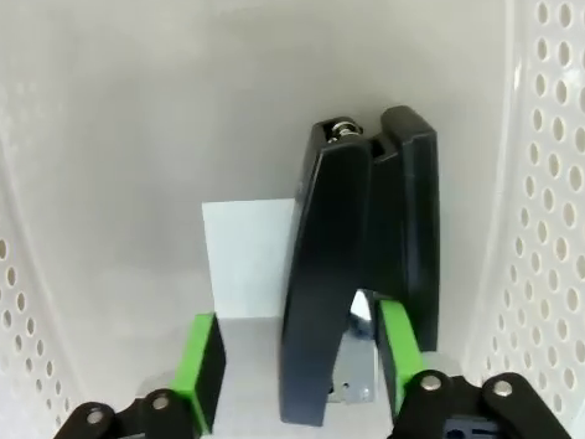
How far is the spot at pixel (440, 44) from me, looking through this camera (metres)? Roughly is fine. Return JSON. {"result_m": 0.13}
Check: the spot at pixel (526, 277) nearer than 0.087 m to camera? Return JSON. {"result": false}
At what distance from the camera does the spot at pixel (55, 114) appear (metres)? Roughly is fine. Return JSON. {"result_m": 0.13}
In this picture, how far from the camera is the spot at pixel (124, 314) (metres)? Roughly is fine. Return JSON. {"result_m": 0.17}
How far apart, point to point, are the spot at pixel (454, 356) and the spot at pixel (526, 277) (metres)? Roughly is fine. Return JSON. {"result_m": 0.06}
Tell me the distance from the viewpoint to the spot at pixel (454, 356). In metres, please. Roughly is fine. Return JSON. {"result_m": 0.19}
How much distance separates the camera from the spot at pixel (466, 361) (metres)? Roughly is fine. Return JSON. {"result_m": 0.19}
